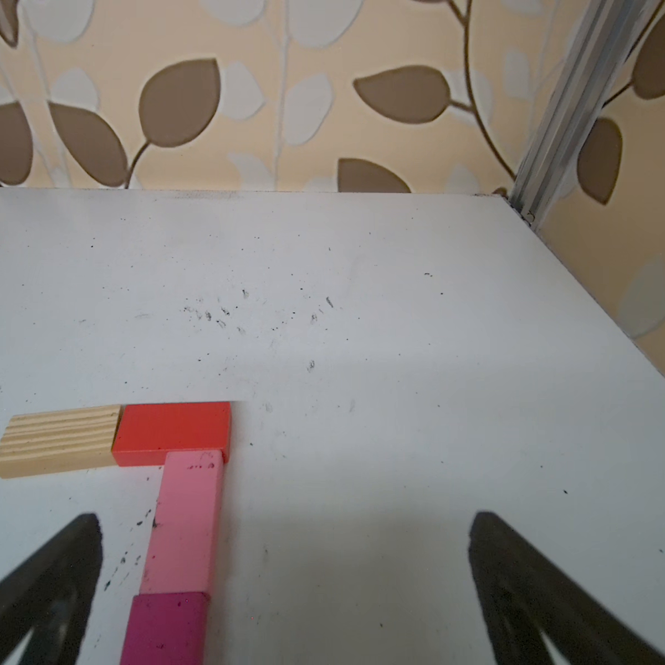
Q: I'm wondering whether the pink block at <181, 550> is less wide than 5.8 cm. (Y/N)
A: Y
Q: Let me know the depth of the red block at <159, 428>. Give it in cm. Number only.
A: 21.7
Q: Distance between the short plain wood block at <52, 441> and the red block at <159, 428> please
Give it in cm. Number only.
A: 5.8
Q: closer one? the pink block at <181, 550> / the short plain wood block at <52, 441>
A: pink block
